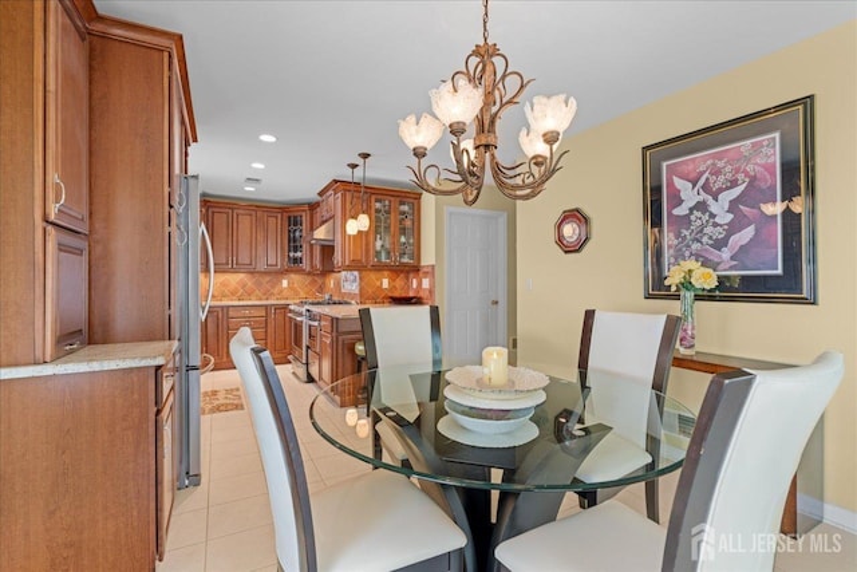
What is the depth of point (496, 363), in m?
1.44
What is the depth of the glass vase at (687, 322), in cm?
240.6
